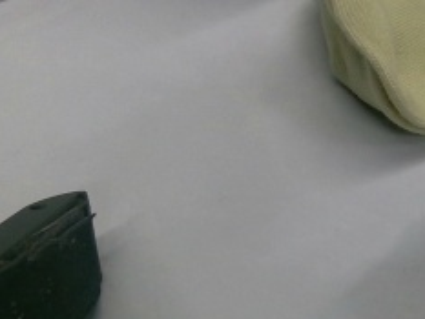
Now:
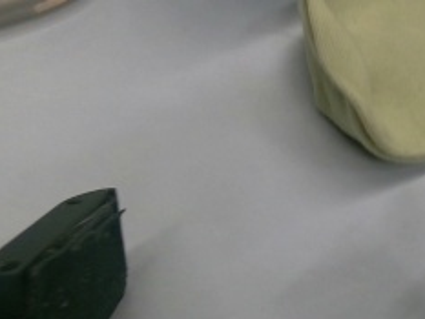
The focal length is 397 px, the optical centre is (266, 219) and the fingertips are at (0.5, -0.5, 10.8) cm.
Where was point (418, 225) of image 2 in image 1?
out of view
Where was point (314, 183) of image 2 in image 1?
[329, 159]
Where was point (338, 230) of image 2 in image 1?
[354, 213]
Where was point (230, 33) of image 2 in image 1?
out of view
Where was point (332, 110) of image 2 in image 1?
[350, 76]
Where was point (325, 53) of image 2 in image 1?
[343, 9]
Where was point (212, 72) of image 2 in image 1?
[217, 36]
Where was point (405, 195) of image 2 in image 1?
out of view
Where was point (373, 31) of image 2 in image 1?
out of view
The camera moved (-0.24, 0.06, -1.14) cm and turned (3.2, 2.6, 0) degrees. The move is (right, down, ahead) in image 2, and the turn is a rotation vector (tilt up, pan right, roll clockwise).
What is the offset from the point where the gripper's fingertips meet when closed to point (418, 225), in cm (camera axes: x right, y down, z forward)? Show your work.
Same point in image 1: out of view, so can't triangulate
Estimated depth ~ 11.7 cm
Right of the camera = (x - centre x) * depth / focal length = (418 - 266) * 11.7 / 397 = 4.5 cm
Down from the camera = (y - centre y) * depth / focal length = (225 - 219) * 11.7 / 397 = 0.2 cm
From the fingertips = (right, down, depth) - fingertips = (4.5, 0.2, 11.7) - (0.5, -0.5, 10.8) = (4.0, 0.7, 0.9) cm
Between the fingers? maybe
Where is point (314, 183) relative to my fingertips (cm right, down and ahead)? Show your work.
Same point in image 1: (329, 159)
Lens distortion: small
Without the rotation = (329, 159) rotated by (-3.2, -2.6, 0) degrees = (310, 182)
Disparity in x = 310 - 314 = -4 px, too small to triangulate
Estimated depth ~ 12.1 cm
Right of the camera = (x - centre x) * depth / focal length = (314 - 266) * 12.1 / 397 = 1.5 cm
Down from the camera = (y - centre y) * depth / focal length = (183 - 219) * 12.1 / 397 = -1.1 cm
From the fingertips = (right, down, depth) - fingertips = (1.5, -1.1, 12.1) - (0.5, -0.5, 10.8) = (1.0, -0.6, 1.3) cm
Between the fingers? maybe
